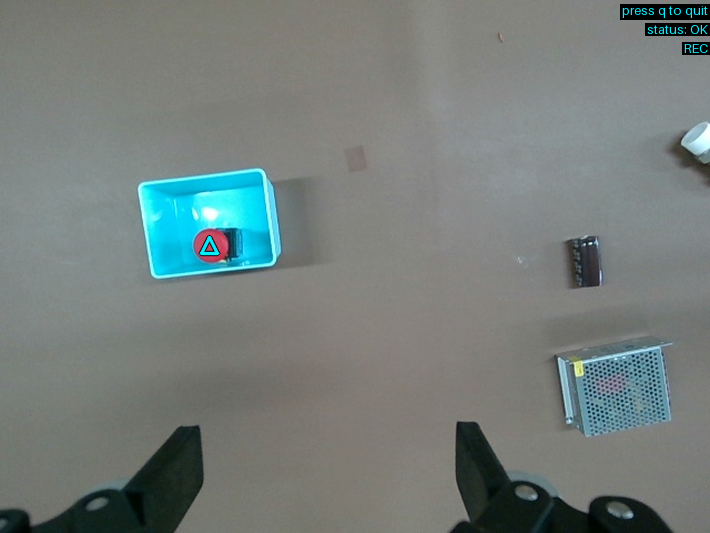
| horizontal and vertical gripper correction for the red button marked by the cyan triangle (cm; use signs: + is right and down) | [-15.6, -6.3] |
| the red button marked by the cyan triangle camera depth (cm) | 47.5 |
